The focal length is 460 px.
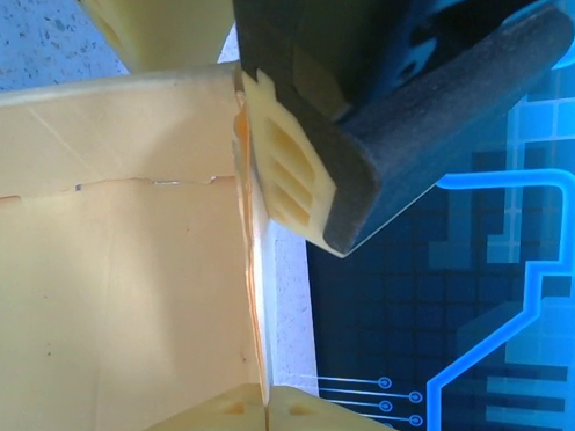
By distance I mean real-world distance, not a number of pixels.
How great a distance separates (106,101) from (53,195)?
0.06m

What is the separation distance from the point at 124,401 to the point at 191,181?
0.230 ft

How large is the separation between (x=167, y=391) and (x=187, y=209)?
0.06m

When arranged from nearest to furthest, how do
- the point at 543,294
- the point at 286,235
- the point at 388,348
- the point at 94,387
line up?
the point at 94,387 → the point at 286,235 → the point at 543,294 → the point at 388,348

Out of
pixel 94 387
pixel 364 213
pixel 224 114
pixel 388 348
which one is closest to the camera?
pixel 364 213

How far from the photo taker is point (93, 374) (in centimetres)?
13.5

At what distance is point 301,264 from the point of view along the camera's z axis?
0.54m

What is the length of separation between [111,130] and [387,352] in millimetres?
545

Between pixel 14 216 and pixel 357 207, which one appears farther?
pixel 14 216

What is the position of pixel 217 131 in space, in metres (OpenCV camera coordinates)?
(-0.018, -0.022, 0.117)

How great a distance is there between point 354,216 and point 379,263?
1.688 feet

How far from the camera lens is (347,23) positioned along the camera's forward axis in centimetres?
4.1

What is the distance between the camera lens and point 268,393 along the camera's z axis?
8.2 cm

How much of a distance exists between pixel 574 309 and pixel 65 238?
55.6cm

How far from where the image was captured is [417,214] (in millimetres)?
540

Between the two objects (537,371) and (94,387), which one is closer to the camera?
(94,387)

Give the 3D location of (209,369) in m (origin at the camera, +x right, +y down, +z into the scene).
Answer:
(-0.023, 0.044, 0.128)

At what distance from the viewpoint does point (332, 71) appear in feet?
0.15

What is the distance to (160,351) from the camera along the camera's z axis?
0.13m

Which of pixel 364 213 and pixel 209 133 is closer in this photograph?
pixel 364 213

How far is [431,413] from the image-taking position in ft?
1.96

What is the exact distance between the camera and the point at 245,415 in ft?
0.25

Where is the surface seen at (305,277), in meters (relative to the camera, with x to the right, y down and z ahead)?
(0.021, 0.076, 0.551)
